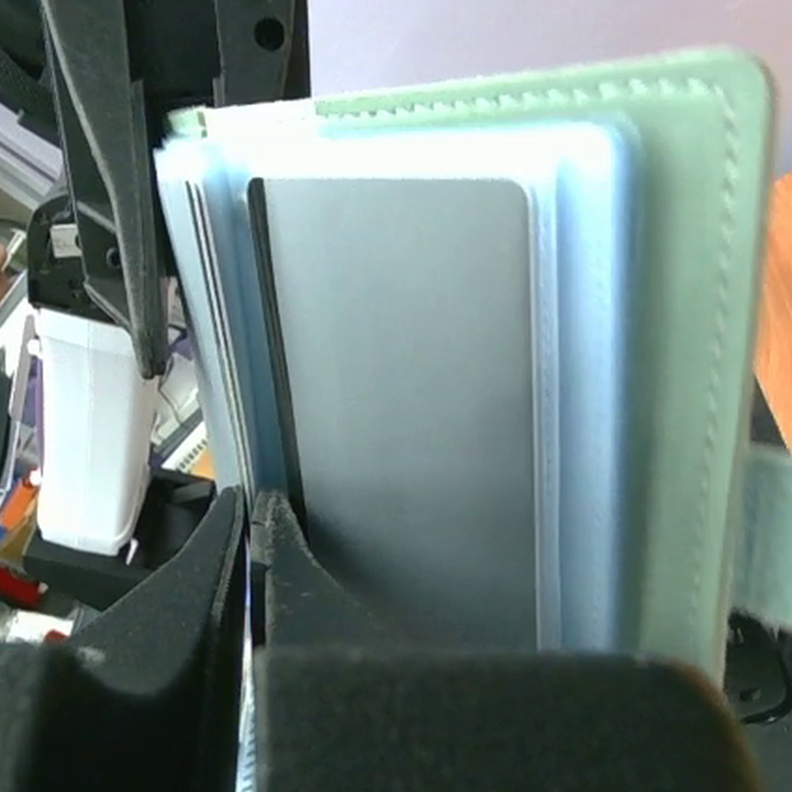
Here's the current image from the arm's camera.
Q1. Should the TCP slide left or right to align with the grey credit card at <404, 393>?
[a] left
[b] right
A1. b

